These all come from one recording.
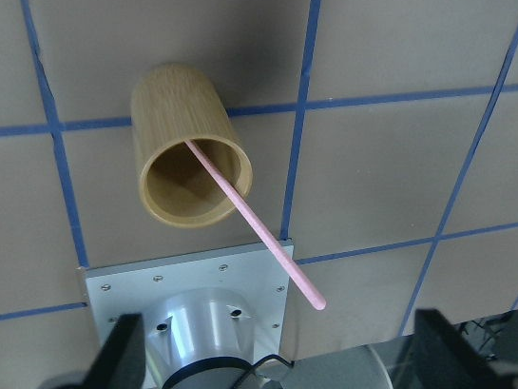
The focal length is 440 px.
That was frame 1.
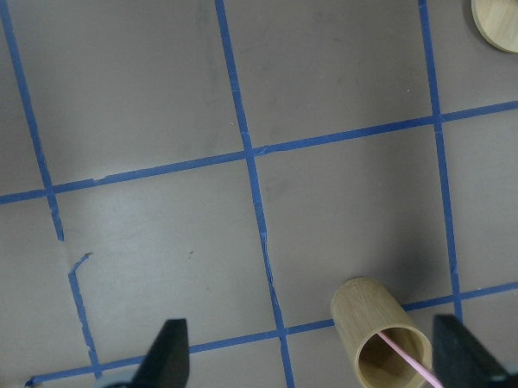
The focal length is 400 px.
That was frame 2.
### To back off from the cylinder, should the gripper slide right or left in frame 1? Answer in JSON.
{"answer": "right"}

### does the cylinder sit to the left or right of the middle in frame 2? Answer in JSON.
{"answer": "right"}

